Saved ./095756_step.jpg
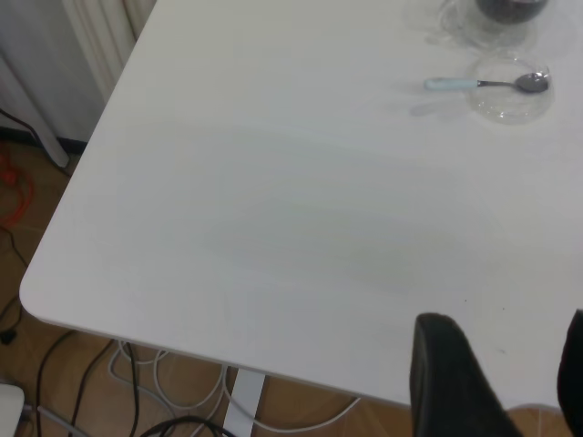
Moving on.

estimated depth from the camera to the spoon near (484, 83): 23 inches
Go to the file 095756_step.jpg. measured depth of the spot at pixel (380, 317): 19 inches
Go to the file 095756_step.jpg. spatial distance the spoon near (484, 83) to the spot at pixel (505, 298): 9 inches
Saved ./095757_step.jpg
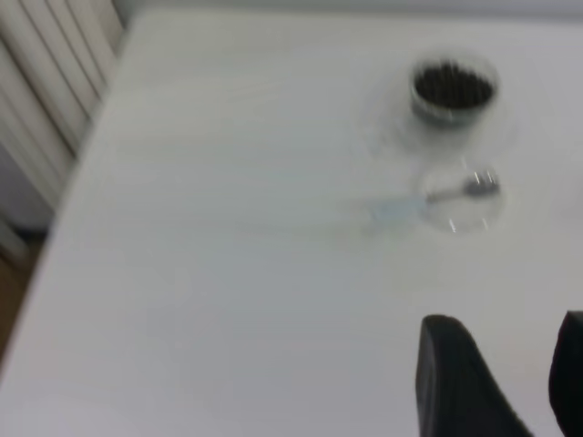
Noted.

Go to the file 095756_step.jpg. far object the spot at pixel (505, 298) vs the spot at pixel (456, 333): the spot at pixel (505, 298)
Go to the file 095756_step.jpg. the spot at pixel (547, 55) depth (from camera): 23 inches
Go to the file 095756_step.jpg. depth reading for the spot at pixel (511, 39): 24 inches
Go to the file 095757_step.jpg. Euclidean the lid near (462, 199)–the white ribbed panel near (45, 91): 23 inches
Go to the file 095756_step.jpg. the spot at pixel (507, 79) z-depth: 23 inches
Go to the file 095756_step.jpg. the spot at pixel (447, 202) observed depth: 21 inches
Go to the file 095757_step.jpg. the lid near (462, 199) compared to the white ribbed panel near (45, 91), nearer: the lid
